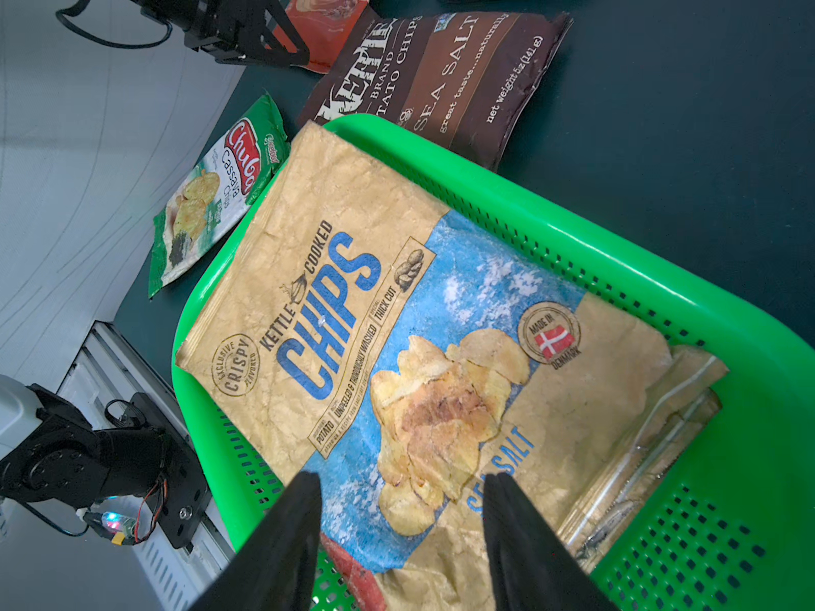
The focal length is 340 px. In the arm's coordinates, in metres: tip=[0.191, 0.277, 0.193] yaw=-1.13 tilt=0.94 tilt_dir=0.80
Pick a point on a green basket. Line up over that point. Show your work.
Green basket: pixel (748, 533)
Where the gripper would land: (508, 469)
Error right in the image ≈ 0.106 m
Error up in the image ≈ -0.018 m
Image right, in the arm's axes = (cos(yaw), sin(yaw)) = (cos(-1.13), sin(-1.13)) = (0.427, -0.904)
Image up, in the arm's axes = (-sin(yaw), cos(yaw)) = (0.904, 0.427)
Move = error right * image right + error up * image up = 0.106 * (0.427, -0.904) + (-0.018) * (0.904, 0.427) = (0.029, -0.104) m
New position = tip + move = (0.191, 0.277) + (0.029, -0.104) = (0.220, 0.173) m
Distance to move = sqrt(0.029^2 + (-0.104)^2) = 0.108 m
Lined up before moving (within 0.02 m)? 0.108 >= 0.02, so no
